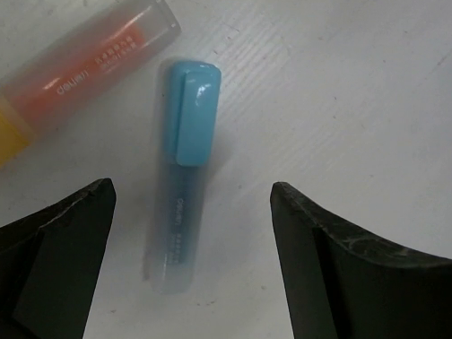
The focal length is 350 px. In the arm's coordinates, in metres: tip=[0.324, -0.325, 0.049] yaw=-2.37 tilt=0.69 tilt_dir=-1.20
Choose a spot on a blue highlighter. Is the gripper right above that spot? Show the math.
Blue highlighter: at (184, 173)
Where the gripper would land: (182, 178)
Error right in the picture ≈ 0.001 m
Error up in the picture ≈ 0.002 m
Picture right, in the arm's axes = (cos(yaw), sin(yaw)) = (cos(-2.37), sin(-2.37)) = (-0.717, -0.697)
Picture up, in the arm's axes = (-sin(yaw), cos(yaw)) = (0.697, -0.717)
Move = error right × picture right + error up × picture up = 0.001 × (-0.717, -0.697) + 0.002 × (0.697, -0.717) = (0.001, -0.002) m
New position = tip + move = (0.324, -0.325) + (0.001, -0.002) = (0.325, -0.327) m
Length of the move = √(0.001² + (-0.002)²) = 0.002 m
Lined up (within 0.02 m)? 0.002 < 0.02, so yes
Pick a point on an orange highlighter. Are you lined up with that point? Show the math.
Orange highlighter: at (49, 92)
Where the gripper would land: (182, 178)
Error right in the picture ≈ -0.052 m
Error up in the picture ≈ 0.041 m
Picture right, in the arm's axes = (cos(yaw), sin(yaw)) = (cos(-2.37), sin(-2.37)) = (-0.717, -0.697)
Picture up, in the arm's axes = (-sin(yaw), cos(yaw)) = (0.697, -0.717)
Move = error right × picture right + error up × picture up = -0.052 × (-0.717, -0.697) + 0.041 × (0.697, -0.717) = (0.066, 0.007) m
New position = tip + move = (0.324, -0.325) + (0.066, 0.007) = (0.390, -0.318) m
Length of the move = √(0.066² + 0.007²) = 0.066 m
Lined up (within 0.02 m)? 0.066 ≥ 0.02, so no
